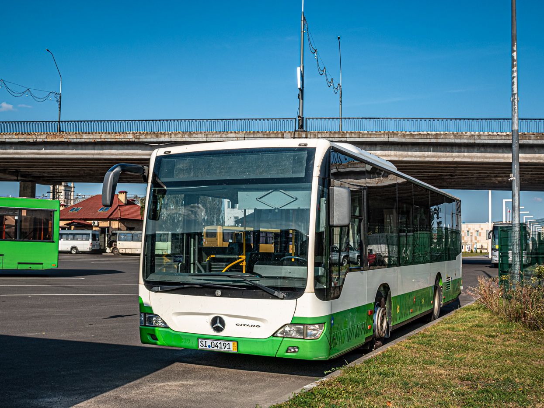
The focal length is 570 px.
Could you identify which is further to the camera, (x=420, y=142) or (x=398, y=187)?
(x=420, y=142)

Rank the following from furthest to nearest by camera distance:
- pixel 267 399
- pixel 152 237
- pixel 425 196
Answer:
pixel 425 196
pixel 152 237
pixel 267 399

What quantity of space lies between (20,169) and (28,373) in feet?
139

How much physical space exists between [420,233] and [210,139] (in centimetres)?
2725

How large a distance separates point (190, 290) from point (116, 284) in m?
14.8

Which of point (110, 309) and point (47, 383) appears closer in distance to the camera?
point (47, 383)

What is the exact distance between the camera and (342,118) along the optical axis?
36.2m

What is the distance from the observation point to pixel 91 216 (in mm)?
71760

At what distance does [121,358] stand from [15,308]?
643 centimetres

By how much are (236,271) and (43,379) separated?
258 centimetres

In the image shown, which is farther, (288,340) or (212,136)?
(212,136)

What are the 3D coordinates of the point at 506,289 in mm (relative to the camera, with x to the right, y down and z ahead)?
(5202, 1891, 12621)

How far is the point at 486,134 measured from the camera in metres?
33.7

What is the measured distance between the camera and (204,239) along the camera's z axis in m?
7.06

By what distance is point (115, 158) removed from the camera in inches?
1499

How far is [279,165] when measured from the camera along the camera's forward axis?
22.7ft

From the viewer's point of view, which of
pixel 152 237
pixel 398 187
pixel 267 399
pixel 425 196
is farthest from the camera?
pixel 425 196

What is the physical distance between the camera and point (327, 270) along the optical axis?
6642 mm

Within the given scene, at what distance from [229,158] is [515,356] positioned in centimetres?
472

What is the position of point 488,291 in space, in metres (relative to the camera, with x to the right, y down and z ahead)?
(4.80, 1.95, 12.62)

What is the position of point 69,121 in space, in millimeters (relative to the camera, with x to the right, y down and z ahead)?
(-13693, -5566, 38468)

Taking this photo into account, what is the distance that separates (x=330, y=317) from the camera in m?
6.65

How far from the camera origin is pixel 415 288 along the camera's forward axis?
10.8m
